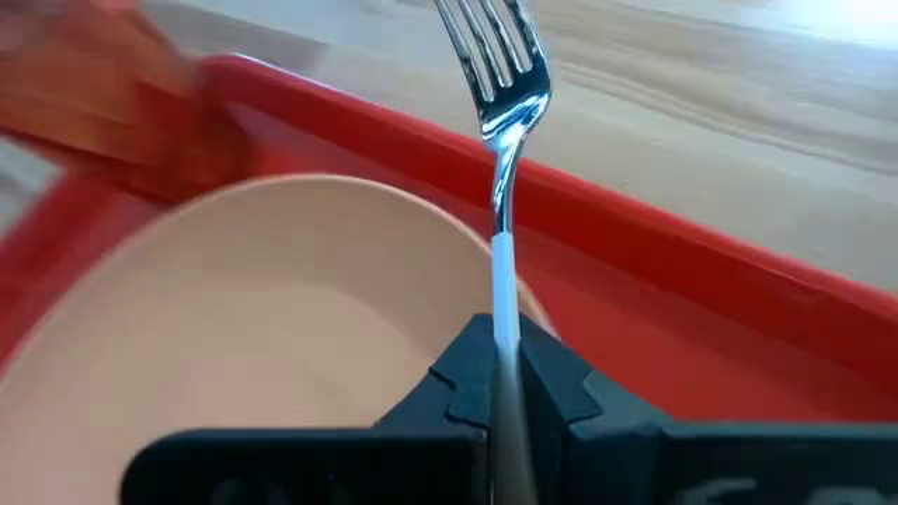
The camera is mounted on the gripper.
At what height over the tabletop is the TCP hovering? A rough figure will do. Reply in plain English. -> The tool tip's height over the tabletop is 84 mm.
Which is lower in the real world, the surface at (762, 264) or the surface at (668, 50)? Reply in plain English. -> Of the surface at (762, 264) and the surface at (668, 50), the surface at (668, 50) is lower.
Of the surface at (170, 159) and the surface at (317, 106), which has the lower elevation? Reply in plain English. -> Of the surface at (170, 159) and the surface at (317, 106), the surface at (317, 106) is lower.
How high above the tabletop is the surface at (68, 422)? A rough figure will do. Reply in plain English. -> Relative to the tabletop, the height of the surface at (68, 422) is 22 mm.
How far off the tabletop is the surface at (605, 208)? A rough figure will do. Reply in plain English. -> The surface at (605, 208) is 19 mm above the tabletop.
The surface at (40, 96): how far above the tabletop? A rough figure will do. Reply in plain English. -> Measured up from the tabletop, the surface at (40, 96) is at 103 mm.
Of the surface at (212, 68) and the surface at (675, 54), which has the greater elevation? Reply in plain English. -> Of the surface at (212, 68) and the surface at (675, 54), the surface at (212, 68) is higher.
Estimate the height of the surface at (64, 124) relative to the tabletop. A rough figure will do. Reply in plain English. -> Relative to the tabletop, the height of the surface at (64, 124) is 91 mm.
